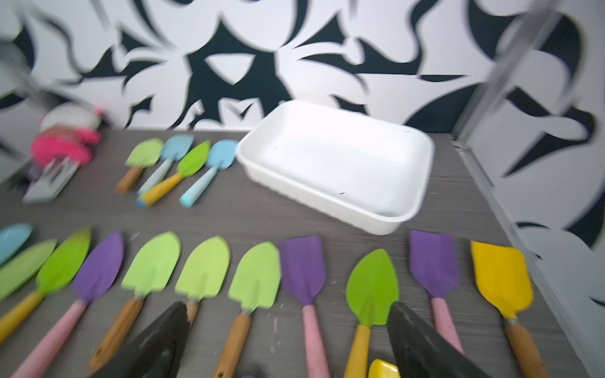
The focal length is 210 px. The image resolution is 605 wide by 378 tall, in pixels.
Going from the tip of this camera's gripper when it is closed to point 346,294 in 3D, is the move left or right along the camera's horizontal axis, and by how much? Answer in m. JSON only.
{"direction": "right", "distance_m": 0.078}

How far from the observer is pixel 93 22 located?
19.35 inches

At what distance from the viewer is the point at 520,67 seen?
1.440 ft

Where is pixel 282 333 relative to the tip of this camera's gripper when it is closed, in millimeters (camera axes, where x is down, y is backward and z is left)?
(127, -188, 12)

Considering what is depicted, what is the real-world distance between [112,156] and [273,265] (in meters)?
0.51

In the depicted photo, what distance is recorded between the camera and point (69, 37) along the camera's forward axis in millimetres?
523

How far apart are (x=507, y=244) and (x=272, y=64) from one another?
0.56 m

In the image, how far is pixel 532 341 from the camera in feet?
0.80

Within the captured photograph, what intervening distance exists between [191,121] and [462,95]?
28.64 inches

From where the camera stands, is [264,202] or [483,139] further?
[483,139]

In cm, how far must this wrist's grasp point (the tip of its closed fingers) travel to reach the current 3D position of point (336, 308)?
23.4

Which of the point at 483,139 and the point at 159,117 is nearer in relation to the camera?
the point at 483,139

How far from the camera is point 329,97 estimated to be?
1.779 ft

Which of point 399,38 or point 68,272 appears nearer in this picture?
point 68,272

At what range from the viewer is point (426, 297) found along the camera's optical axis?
296 millimetres

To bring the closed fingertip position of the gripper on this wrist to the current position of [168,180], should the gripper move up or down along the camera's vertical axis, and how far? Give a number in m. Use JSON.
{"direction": "up", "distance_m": 0.071}

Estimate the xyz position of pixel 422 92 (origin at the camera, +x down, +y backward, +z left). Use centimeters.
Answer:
(-21.8, -50.5, -31.3)

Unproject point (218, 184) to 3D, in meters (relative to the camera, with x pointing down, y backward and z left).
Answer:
(-0.012, -0.455, 0.156)

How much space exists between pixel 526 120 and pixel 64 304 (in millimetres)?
884

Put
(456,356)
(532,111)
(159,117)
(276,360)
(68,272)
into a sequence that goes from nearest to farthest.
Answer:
(456,356)
(276,360)
(68,272)
(532,111)
(159,117)

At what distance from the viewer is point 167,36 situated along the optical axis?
1.630ft

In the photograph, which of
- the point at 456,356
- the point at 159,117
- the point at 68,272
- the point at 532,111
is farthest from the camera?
the point at 159,117

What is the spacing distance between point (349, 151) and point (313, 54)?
220mm

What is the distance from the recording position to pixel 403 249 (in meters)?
0.34

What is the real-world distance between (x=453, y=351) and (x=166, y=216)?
0.46 meters

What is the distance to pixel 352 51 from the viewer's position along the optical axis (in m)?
0.47

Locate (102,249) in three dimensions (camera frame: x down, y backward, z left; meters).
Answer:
(0.097, -0.367, 0.328)
